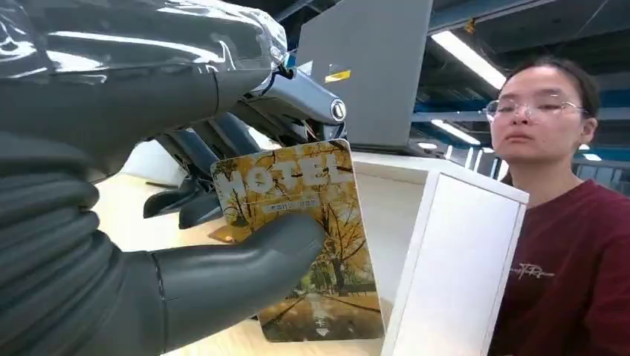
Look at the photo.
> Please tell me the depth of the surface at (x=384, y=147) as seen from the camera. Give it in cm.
45.0 centimetres
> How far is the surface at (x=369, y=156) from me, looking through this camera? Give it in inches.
18.9 inches
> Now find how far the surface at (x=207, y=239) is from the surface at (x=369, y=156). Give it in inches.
19.1 inches
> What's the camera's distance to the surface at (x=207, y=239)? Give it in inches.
30.3 inches
